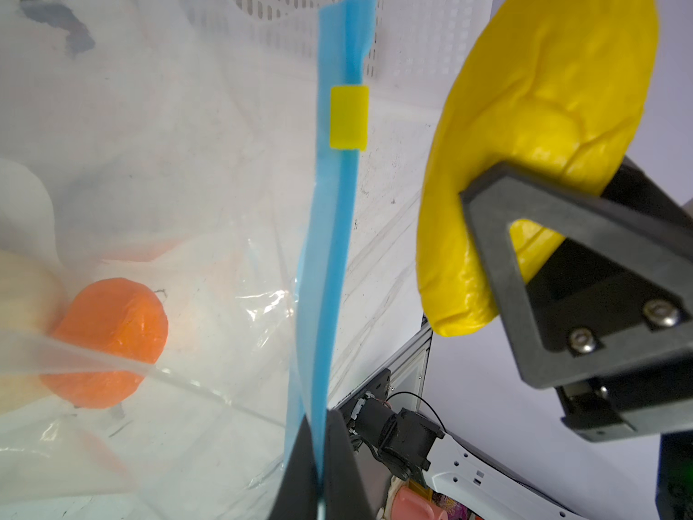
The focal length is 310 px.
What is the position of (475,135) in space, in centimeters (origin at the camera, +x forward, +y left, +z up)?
(9.3, -3.7, 3.4)

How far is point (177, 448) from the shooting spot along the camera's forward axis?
0.284 metres

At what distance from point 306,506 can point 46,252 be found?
0.212 m

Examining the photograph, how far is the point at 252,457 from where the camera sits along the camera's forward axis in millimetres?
374

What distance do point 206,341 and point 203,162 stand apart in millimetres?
151

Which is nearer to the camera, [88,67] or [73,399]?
[88,67]

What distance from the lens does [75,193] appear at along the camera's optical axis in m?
0.177

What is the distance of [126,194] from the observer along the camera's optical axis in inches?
7.82

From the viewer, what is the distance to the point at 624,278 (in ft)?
0.349

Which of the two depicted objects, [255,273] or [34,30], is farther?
[255,273]

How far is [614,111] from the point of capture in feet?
0.283

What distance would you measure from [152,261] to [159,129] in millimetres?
90

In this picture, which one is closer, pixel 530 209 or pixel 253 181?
pixel 530 209

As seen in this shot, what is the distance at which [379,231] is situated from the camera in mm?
475

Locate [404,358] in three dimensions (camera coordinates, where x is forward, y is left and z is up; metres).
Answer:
(0.691, -0.123, -0.201)

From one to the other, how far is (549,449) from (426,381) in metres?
0.278

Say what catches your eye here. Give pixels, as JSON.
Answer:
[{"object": "light-blue zipper", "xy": [329, 269]}]

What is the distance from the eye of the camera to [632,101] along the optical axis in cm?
8.6
